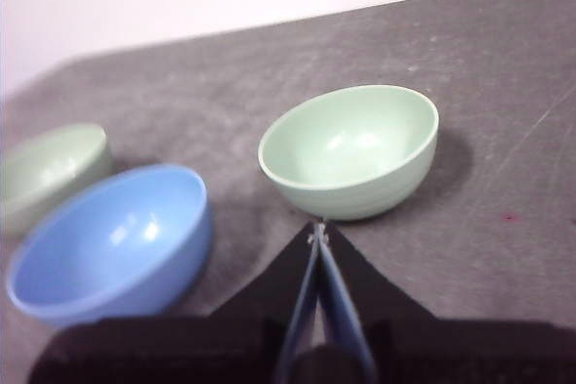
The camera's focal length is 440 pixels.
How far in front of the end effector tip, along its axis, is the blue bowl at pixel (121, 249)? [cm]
19.1 centimeters

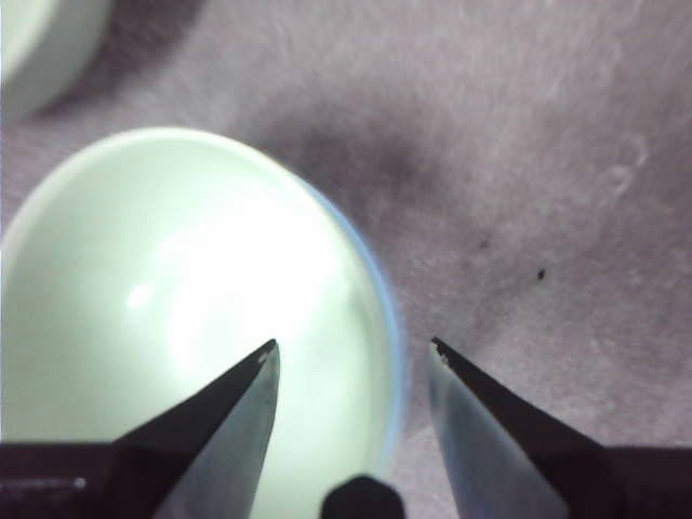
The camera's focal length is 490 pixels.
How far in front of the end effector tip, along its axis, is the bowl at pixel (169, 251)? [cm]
6.8 centimeters

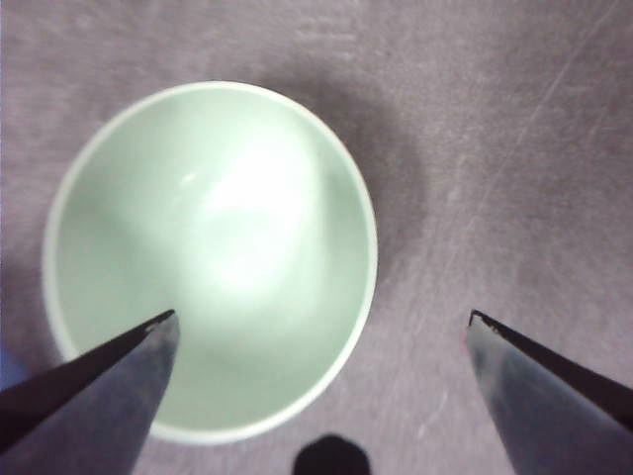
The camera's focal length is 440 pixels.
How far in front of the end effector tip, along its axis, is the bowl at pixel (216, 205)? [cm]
10.0 centimeters

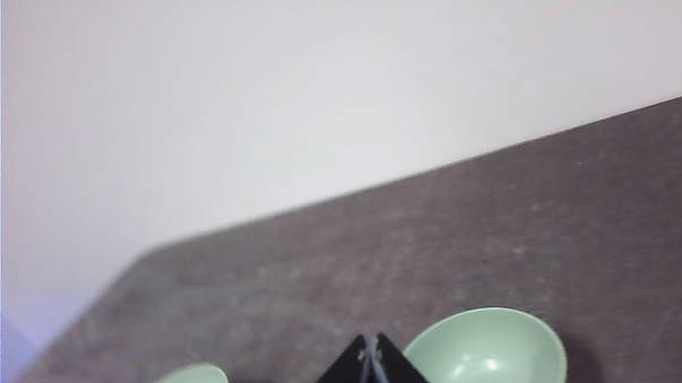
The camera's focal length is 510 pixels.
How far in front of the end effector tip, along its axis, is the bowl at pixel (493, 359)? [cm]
26.1 centimeters

